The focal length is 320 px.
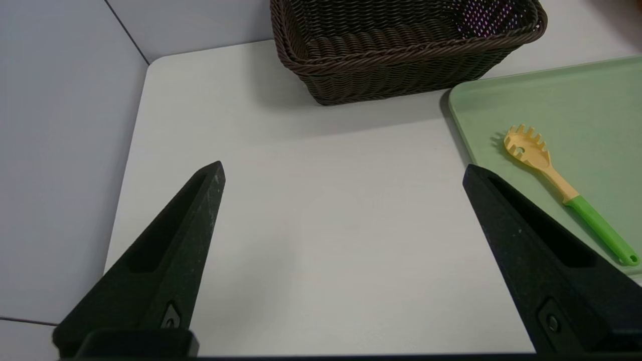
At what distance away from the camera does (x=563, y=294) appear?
0.073m

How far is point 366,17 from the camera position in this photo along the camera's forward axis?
48.5 centimetres

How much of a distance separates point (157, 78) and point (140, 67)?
35mm

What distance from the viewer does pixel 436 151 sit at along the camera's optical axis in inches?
15.33

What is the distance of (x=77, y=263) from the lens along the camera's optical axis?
33.4 centimetres

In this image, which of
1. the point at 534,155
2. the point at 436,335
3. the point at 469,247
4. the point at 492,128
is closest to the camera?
the point at 436,335

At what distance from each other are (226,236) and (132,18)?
35.9 centimetres

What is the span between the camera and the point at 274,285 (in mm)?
328

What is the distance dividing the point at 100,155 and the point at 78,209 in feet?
0.251

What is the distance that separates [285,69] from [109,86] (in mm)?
239

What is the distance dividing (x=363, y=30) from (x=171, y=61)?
1.022 feet

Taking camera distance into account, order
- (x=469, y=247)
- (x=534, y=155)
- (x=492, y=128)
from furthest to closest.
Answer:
(x=492, y=128)
(x=534, y=155)
(x=469, y=247)

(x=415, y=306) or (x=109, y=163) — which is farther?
(x=109, y=163)

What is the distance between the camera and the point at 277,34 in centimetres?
36.4

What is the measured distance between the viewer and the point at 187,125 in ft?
1.470

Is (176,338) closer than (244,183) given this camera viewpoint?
Yes

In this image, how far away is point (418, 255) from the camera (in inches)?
12.97

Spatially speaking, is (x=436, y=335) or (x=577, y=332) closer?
(x=577, y=332)

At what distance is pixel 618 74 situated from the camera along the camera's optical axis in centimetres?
42.1

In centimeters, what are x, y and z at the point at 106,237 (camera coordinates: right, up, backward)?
(-25.5, -6.5, -38.1)

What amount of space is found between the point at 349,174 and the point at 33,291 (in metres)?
0.322

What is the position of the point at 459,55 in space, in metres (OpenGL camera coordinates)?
(0.152, 0.139, -0.352)

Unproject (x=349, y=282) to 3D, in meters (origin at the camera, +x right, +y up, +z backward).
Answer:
(0.029, -0.099, -0.323)
